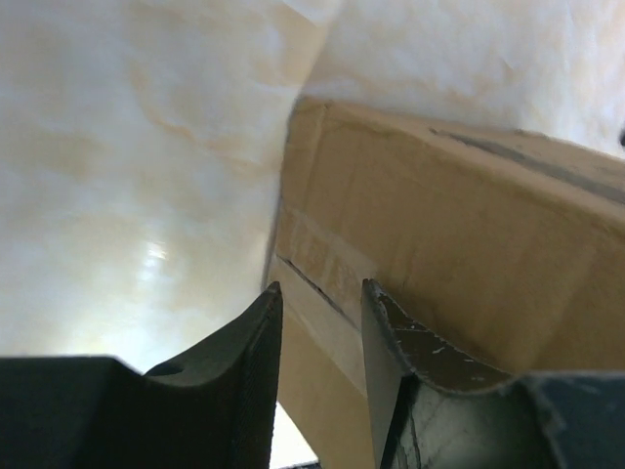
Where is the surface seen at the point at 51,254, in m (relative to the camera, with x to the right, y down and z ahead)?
(-0.092, 0.007, 0.150)

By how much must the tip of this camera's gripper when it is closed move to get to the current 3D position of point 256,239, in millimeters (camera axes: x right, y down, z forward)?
(-30, -17, 49)

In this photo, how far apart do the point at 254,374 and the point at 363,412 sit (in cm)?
9.4

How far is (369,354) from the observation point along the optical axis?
0.116 meters

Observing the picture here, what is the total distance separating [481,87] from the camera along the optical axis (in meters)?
0.243

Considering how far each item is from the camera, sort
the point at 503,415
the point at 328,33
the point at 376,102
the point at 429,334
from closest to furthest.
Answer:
the point at 503,415 < the point at 429,334 < the point at 328,33 < the point at 376,102

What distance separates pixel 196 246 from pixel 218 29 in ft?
0.280

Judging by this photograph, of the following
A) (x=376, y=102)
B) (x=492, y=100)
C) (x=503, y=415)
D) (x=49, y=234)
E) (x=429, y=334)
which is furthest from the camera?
(x=492, y=100)

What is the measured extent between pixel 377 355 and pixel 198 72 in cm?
11.5

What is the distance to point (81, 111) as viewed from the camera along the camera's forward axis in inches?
5.36

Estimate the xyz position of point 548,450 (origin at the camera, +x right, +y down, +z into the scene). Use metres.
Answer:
(0.019, 0.018, 0.034)

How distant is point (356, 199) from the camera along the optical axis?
0.154 meters

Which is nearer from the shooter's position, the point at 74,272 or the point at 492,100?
the point at 74,272

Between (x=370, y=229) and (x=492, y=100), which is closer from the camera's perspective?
(x=370, y=229)

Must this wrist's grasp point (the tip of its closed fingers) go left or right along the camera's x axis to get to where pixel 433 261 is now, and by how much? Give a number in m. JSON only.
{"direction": "right", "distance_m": 0.033}

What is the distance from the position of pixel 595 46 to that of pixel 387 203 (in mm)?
265

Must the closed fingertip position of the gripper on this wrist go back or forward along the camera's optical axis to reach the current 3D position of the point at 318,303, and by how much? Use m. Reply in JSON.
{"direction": "forward", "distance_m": 0.026}

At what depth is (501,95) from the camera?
0.257 metres

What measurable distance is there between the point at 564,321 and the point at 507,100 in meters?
0.206

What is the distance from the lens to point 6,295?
5.81 inches

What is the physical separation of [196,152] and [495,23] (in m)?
0.179

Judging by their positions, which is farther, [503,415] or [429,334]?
[429,334]

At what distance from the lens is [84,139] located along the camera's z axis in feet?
0.459

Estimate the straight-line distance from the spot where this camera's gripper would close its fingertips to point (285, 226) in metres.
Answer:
0.053

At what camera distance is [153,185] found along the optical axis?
160 mm

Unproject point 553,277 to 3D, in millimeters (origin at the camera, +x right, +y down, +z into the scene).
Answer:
(58, 10, 100)

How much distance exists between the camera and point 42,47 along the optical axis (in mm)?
124
